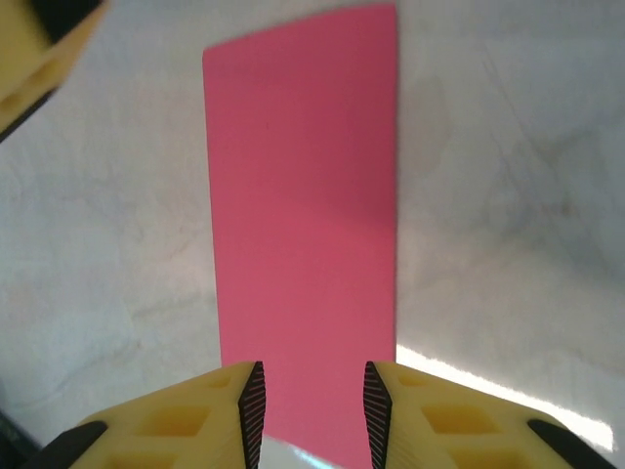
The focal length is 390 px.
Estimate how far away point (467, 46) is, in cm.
12.5
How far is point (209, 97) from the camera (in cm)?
18.3
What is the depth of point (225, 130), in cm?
18.1
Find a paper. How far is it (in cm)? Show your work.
Pixel: (304, 195)
Opposite edges: (299, 21), (299, 447)
Span in the image = 447 - 21 = 426 px
Real span ≈ 19.2 cm
Depth = focal length · real span / span in the image = 390 · 19.2 / 426 = 17.6 cm
